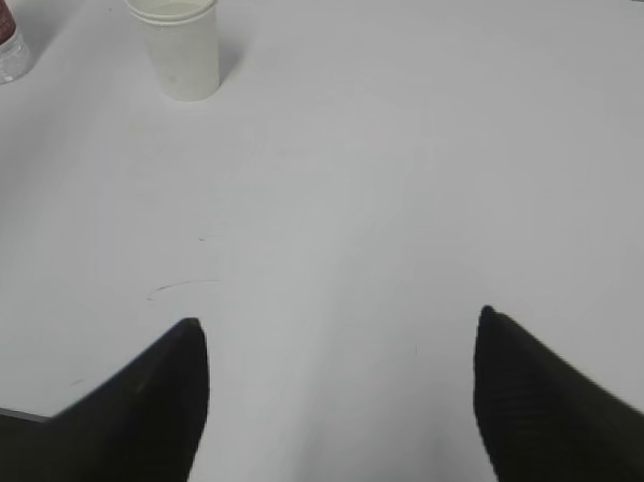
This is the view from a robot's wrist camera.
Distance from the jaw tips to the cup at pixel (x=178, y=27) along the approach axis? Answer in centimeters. approx. 35.0cm
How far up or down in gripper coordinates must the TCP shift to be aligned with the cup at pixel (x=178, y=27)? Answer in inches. up: 2.0in
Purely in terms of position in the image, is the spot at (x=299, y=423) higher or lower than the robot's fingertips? lower
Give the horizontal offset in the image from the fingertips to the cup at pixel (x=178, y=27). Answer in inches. left: 4.8in
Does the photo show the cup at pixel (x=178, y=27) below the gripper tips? no
